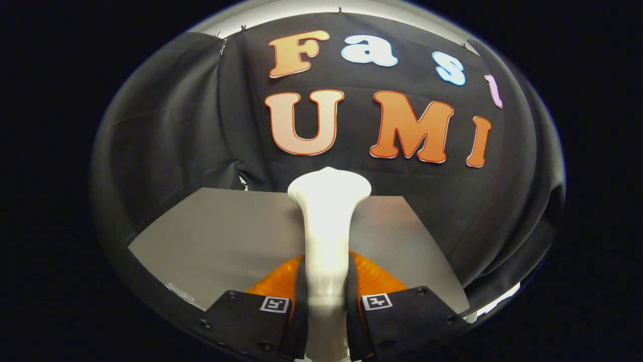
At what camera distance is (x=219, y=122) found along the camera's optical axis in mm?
638

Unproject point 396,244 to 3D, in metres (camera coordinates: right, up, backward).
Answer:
(0.100, -0.093, -0.206)

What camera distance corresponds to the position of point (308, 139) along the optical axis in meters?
0.689

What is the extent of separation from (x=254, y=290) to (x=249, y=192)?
0.299m

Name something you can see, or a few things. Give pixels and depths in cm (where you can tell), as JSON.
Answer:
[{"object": "grey tabletop", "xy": [225, 236], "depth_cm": 21.3}, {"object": "white garment steamer", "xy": [328, 200]}]

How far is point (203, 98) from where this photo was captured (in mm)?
489

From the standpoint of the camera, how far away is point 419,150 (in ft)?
1.976

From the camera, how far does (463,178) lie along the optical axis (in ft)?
1.964

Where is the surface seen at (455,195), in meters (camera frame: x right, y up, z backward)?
(0.659, -0.045, -0.645)

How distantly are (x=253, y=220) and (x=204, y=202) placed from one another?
145 mm

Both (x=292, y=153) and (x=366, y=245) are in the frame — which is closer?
(x=366, y=245)

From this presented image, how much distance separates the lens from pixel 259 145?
0.774 m

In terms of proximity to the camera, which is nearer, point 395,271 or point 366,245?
point 395,271

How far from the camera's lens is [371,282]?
8.4cm

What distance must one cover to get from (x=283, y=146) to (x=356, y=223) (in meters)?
0.608

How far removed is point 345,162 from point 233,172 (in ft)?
1.953

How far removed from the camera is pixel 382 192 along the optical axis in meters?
0.735

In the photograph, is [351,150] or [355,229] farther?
[351,150]
